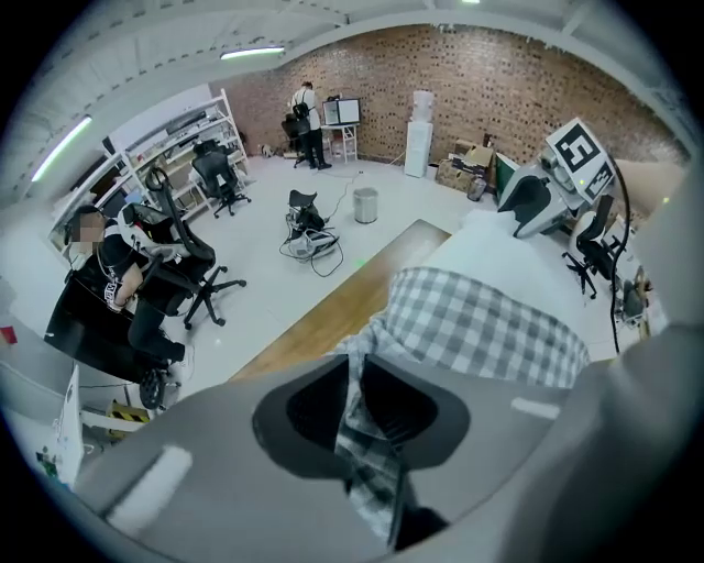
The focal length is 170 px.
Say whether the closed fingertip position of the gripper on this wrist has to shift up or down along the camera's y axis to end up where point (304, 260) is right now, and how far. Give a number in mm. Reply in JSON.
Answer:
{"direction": "up", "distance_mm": 207}

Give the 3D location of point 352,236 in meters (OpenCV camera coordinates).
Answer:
(-0.011, -0.387, 1.559)

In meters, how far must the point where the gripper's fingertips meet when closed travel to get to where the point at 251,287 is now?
1.490

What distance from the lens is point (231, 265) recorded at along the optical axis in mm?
1478

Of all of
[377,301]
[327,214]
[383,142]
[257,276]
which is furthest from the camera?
[383,142]

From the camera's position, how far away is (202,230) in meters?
1.968

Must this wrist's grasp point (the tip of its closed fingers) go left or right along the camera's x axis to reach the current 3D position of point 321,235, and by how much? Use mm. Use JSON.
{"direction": "left", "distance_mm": 264}

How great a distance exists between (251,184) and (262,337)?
124.36 inches

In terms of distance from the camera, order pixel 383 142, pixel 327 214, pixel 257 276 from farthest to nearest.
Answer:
pixel 383 142 > pixel 327 214 > pixel 257 276

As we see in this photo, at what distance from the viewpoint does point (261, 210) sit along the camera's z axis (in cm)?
203.2

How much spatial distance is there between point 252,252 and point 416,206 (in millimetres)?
1899

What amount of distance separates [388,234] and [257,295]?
1.285 meters

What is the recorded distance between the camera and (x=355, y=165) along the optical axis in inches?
106.88

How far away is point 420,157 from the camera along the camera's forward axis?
207.4 cm

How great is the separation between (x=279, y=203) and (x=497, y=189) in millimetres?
3041

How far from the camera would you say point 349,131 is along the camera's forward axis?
2.516 meters

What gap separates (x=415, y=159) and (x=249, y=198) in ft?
8.696

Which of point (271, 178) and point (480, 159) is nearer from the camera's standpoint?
point (480, 159)

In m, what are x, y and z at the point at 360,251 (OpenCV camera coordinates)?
(0.057, -0.230, 1.440)

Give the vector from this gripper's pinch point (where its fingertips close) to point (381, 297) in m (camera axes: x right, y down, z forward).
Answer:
(0.051, -0.010, 0.244)

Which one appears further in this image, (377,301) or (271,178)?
(271,178)

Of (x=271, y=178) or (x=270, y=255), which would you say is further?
(x=271, y=178)

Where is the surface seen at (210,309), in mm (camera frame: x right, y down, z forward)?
(-1149, 259, 1080)

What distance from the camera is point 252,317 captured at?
113.8 cm

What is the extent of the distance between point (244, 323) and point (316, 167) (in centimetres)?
298.7

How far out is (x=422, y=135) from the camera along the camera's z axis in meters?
1.838

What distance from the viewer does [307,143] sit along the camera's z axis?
8.067ft
